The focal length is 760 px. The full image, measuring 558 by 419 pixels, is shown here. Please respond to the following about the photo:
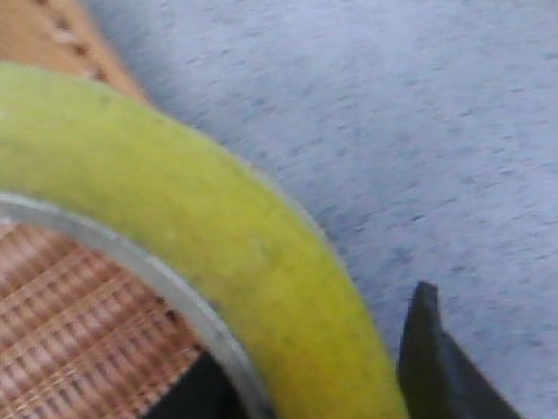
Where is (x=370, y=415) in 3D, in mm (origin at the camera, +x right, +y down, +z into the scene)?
(11, 25, 92)

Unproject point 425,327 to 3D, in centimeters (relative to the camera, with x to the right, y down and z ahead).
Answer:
(2.3, 1.8, 11.6)

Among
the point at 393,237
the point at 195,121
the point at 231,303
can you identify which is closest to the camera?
the point at 231,303

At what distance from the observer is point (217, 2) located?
13.50 inches

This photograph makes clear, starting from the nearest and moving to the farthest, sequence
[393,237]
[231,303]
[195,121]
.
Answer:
[231,303], [393,237], [195,121]

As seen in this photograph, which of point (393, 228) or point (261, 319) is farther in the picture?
point (393, 228)

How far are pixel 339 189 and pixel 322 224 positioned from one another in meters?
0.017

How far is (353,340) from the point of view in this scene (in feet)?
0.308

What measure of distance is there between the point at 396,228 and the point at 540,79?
0.294ft

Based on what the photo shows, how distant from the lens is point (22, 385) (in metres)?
0.292

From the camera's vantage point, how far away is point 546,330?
288 millimetres

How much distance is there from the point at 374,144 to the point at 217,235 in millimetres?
231

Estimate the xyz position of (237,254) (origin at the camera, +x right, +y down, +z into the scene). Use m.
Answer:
(-0.005, 0.005, 0.092)

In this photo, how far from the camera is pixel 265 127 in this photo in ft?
1.063

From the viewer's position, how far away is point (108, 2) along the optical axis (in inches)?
13.72

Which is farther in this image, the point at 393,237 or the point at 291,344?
the point at 393,237

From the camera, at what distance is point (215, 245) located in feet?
0.302

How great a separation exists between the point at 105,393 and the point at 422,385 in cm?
20.4

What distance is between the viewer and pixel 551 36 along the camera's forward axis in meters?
0.320

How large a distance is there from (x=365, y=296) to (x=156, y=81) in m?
0.130

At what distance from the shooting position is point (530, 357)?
11.26 inches

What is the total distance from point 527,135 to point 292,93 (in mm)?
101

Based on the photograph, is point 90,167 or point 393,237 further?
point 393,237
